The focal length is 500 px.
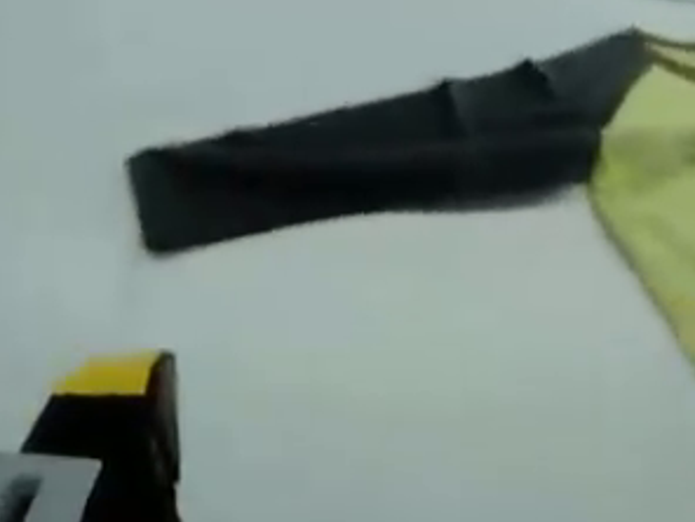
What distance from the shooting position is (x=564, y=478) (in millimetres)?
223

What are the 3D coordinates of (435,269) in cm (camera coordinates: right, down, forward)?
(5.0, 0.5, 28.6)

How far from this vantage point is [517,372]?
0.832 feet

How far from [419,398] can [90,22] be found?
1.497 feet

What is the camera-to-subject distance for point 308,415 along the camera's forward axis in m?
0.249

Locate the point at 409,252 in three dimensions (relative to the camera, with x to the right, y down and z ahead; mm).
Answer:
(36, -5, 292)

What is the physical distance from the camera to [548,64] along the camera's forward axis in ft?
1.198

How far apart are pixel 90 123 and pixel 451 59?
0.985 feet

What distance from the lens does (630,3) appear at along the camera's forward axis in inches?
16.41

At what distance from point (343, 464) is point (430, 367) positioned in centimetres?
6.9

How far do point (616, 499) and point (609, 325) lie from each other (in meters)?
0.104

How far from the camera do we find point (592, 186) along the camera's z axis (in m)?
0.301

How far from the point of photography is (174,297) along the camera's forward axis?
0.925 feet

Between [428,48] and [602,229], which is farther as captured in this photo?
[428,48]

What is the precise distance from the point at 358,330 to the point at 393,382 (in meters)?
0.034

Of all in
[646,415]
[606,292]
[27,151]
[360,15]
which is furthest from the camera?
[360,15]

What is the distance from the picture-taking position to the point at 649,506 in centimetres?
20.8

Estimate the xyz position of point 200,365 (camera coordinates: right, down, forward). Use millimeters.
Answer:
(-81, 60, 263)

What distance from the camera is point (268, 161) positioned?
0.316 meters

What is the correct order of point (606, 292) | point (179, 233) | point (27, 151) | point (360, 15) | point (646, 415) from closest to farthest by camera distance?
point (646, 415)
point (606, 292)
point (179, 233)
point (27, 151)
point (360, 15)

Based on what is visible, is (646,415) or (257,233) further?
(257,233)

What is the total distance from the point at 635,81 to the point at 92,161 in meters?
0.443

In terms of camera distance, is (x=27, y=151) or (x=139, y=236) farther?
(x=27, y=151)
